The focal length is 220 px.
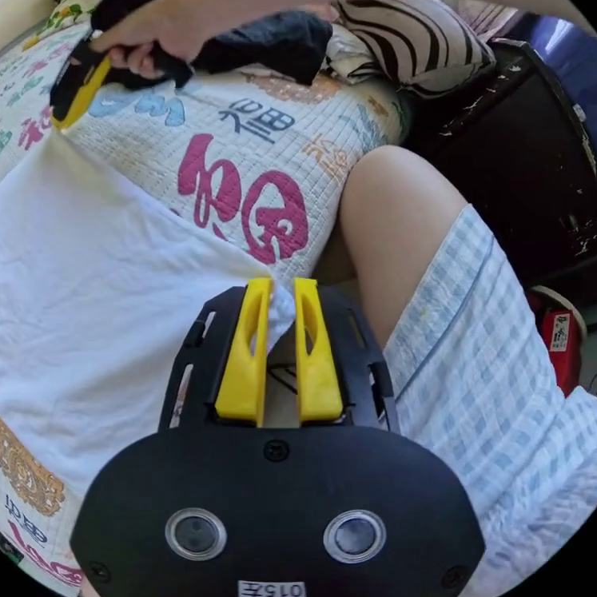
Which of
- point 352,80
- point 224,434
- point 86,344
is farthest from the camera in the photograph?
point 352,80

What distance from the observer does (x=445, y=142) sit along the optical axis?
35.2 cm

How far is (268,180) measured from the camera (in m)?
0.198

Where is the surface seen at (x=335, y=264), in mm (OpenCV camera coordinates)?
(50, -46, 298)

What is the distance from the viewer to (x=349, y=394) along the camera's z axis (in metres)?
0.068

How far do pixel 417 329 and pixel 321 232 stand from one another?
143 mm

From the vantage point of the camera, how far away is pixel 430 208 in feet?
0.556

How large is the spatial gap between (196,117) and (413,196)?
0.246 m

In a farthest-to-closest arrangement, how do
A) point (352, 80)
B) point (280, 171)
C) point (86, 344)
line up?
point (352, 80) → point (280, 171) → point (86, 344)

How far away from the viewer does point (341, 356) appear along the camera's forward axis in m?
0.080

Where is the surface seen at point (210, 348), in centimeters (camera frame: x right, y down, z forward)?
(-3.3, 1.9, 7.9)

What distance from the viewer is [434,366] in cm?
13.9

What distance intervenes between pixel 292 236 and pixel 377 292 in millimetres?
97

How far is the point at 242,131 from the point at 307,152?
0.252ft

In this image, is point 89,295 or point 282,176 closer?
point 89,295

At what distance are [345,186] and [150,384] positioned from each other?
0.279 metres

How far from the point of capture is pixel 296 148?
0.213 m

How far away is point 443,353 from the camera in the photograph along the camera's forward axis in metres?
0.139

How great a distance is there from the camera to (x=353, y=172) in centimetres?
23.9

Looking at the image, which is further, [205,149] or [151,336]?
[205,149]

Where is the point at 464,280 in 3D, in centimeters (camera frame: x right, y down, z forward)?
(12.7, -1.1, 14.4)

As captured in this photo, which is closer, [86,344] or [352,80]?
[86,344]

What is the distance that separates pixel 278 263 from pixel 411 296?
12.0 cm
